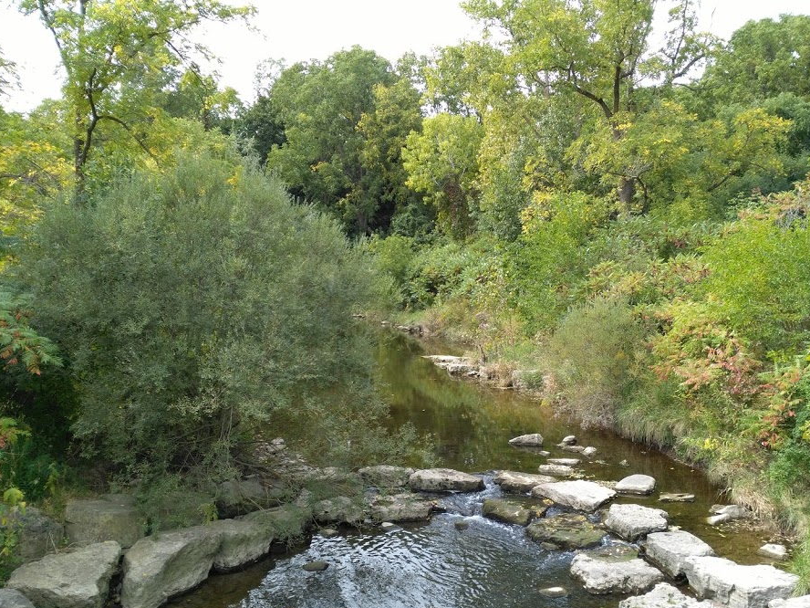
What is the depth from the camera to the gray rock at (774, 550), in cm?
868.8
